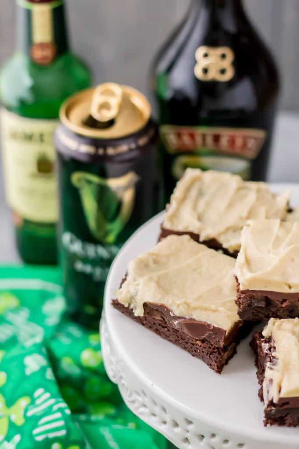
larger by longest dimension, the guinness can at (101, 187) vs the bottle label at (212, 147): guinness can
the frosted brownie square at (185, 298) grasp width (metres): 0.069
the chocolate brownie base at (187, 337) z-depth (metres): 0.521
